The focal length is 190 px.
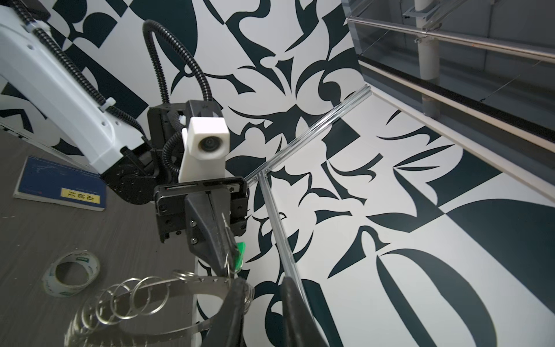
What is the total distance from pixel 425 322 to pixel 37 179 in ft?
3.16

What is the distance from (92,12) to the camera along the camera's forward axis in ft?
1.58

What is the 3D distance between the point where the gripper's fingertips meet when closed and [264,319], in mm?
586

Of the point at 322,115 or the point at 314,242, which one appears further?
the point at 322,115

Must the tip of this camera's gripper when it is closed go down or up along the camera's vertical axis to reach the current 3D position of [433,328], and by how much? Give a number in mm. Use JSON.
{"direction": "down", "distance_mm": 217}

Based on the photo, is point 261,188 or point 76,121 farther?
point 261,188

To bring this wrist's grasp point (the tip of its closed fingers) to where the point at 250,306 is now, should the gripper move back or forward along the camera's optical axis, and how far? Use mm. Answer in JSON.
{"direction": "back", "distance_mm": 23}

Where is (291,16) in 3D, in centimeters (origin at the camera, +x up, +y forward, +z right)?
(43.6, 56.9, 7.8)

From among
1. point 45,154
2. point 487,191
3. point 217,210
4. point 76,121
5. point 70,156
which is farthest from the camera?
point 70,156

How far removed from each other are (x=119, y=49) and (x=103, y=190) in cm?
41.3

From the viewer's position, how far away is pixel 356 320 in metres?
0.44

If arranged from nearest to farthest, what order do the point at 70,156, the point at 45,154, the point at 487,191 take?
1. the point at 487,191
2. the point at 45,154
3. the point at 70,156

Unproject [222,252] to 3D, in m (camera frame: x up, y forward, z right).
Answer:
(-0.062, 0.166, -0.036)

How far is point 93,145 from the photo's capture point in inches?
10.10

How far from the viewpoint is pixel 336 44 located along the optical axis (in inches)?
25.13

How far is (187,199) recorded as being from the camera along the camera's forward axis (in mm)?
197

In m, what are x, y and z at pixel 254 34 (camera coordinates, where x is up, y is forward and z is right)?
(0.393, 0.578, -0.032)

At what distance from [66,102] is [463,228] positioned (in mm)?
706

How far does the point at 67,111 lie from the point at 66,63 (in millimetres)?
58

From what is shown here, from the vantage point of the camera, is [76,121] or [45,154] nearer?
[76,121]

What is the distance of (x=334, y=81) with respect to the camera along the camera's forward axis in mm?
714

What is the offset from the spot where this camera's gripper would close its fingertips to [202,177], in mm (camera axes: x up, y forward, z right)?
(49, 128, -71)

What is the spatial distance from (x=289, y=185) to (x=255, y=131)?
244 millimetres

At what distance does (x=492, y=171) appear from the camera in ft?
1.38

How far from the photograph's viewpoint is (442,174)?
473mm

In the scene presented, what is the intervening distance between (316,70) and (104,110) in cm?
62.9

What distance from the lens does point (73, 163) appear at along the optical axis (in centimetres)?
66.2
